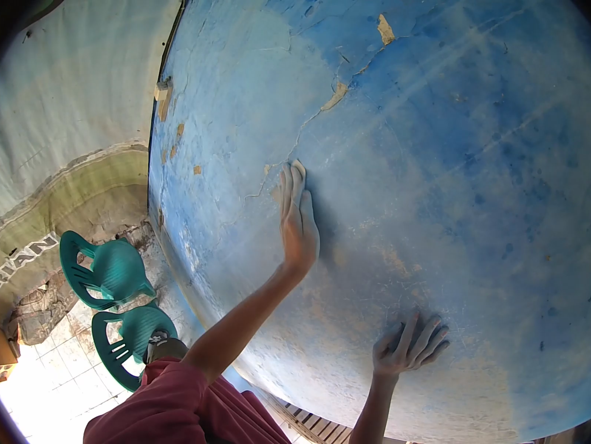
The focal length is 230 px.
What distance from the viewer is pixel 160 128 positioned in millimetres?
857

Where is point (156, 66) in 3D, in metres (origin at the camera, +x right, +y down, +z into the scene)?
(-0.563, -0.620, 0.621)

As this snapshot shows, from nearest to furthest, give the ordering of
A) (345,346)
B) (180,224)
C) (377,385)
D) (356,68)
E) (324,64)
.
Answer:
(356,68)
(324,64)
(377,385)
(345,346)
(180,224)

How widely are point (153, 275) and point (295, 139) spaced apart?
1.987 metres

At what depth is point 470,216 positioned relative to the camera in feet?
0.686

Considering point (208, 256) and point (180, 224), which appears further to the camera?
point (180, 224)

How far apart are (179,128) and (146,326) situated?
1.136 metres

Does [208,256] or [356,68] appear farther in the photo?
[208,256]

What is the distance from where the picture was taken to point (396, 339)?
322 millimetres

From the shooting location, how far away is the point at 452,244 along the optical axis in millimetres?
236

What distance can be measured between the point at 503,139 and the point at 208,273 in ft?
3.396

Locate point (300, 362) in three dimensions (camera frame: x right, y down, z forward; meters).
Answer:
(0.013, 0.480, 0.671)

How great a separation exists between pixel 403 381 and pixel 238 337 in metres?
0.354

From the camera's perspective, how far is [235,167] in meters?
0.514

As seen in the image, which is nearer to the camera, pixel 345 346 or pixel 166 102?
pixel 345 346

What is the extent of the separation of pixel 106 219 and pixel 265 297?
1953 millimetres

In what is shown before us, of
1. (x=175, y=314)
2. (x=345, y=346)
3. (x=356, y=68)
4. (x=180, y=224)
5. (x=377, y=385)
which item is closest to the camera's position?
(x=356, y=68)

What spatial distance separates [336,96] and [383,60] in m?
0.087

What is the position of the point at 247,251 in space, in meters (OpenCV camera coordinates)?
(-0.132, 0.079, 0.604)

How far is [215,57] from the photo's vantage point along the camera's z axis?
0.434 m

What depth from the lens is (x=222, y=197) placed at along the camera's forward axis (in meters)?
0.607

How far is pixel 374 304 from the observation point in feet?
1.190

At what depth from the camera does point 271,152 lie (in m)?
0.409
